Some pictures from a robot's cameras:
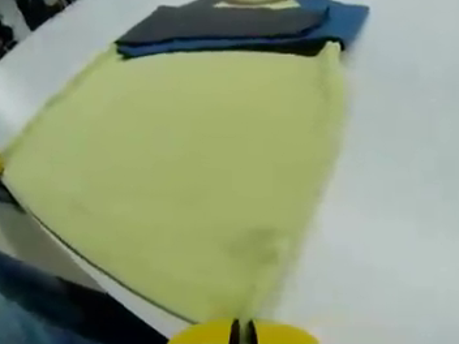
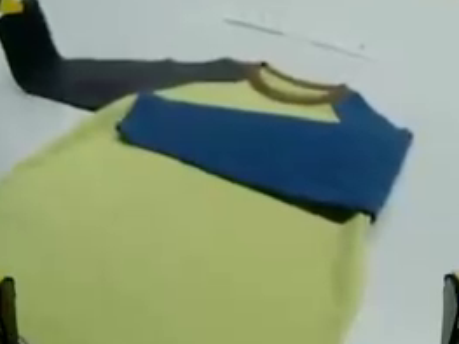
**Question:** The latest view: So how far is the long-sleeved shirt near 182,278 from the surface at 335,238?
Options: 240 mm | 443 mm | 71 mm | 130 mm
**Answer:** 130 mm

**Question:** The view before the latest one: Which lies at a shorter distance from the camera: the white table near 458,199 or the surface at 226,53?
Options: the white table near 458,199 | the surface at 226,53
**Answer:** the white table near 458,199

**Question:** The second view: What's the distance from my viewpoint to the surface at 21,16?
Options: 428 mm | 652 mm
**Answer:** 428 mm

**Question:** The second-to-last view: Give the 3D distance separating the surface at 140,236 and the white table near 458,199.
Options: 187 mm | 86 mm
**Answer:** 187 mm

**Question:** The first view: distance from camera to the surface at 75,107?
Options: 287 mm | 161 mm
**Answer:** 287 mm

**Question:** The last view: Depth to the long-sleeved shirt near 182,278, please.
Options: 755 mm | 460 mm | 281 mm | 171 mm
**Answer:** 281 mm

